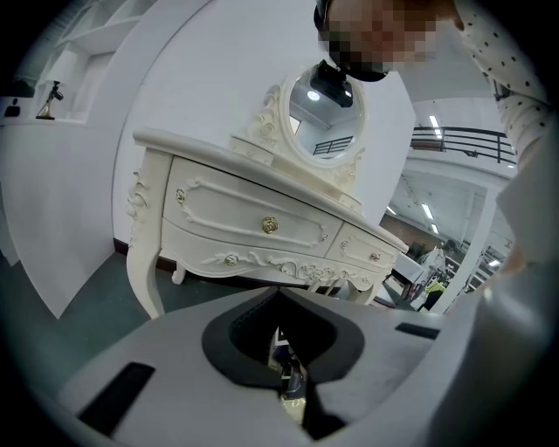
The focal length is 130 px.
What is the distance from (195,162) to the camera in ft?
0.58

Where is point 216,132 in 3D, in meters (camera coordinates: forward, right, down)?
(0.490, -0.279, -0.411)

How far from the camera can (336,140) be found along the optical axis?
638 mm

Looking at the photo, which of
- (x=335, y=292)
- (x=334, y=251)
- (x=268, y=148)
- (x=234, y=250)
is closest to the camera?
(x=234, y=250)

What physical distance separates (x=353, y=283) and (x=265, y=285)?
65.1 centimetres

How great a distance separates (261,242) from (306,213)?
0.11 meters

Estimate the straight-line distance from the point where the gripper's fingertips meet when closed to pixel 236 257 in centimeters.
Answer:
17.1

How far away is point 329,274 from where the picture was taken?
1.254 feet

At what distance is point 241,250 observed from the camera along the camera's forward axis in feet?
0.84

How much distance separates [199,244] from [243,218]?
0.10 meters

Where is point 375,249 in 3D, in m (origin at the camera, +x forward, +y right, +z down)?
(0.391, 0.330, 0.087)

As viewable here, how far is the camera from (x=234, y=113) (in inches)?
18.67

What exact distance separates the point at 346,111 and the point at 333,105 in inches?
3.76

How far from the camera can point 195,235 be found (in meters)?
0.22

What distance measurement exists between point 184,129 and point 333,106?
76.7 cm

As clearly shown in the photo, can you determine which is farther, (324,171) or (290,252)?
(324,171)

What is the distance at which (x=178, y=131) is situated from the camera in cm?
43.9

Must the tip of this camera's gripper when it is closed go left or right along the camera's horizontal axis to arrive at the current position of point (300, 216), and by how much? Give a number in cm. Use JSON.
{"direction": "right", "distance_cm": 3.7}

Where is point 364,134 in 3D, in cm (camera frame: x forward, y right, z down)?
(61.2, 50.8, -53.4)

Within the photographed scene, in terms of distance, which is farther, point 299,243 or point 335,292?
point 335,292

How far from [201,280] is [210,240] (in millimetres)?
745

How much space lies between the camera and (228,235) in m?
0.23

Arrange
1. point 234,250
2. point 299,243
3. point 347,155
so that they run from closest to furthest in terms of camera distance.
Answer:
point 234,250, point 299,243, point 347,155

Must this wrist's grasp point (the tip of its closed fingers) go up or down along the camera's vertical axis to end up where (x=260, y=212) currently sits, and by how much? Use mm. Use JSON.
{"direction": "up", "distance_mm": 74}

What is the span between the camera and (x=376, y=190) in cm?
81.8

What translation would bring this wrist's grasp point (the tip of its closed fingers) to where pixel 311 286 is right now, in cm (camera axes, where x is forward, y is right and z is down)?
(82.8, 24.1, 42.6)

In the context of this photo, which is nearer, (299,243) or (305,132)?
(299,243)
